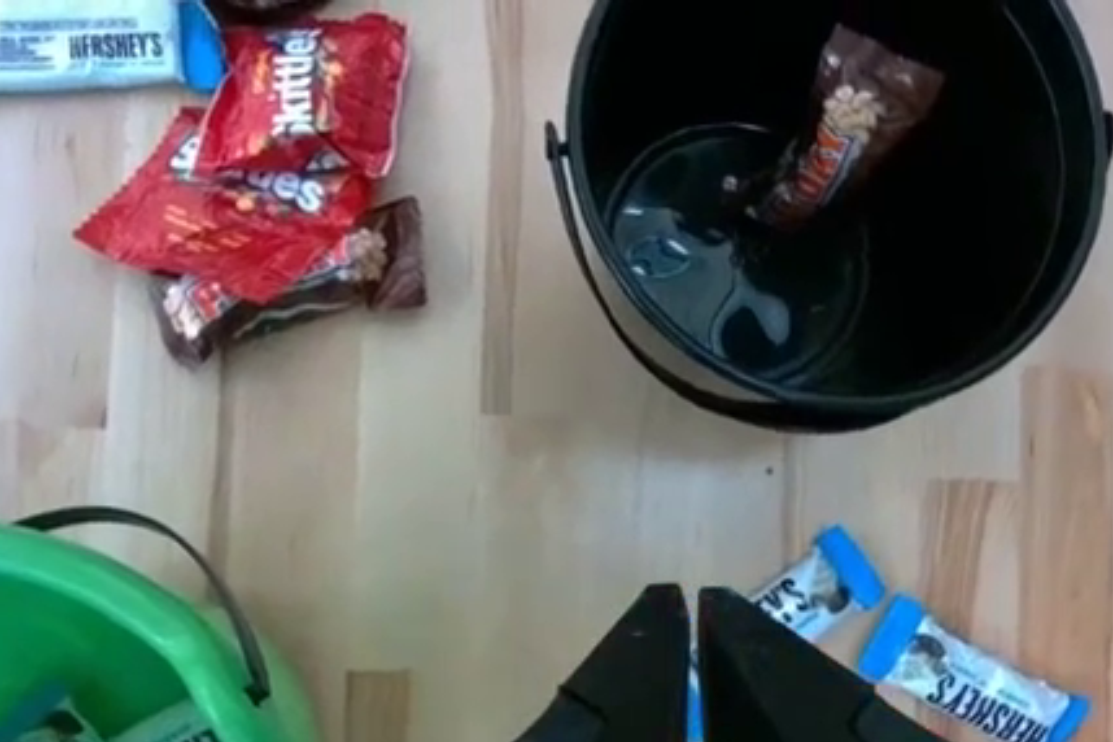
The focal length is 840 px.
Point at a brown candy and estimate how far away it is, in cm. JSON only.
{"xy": [369, 271], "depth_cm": 29.5}
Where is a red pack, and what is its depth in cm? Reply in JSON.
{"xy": [307, 102], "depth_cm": 28.6}
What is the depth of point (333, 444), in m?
0.308
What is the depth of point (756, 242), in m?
0.329
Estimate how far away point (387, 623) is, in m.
0.308
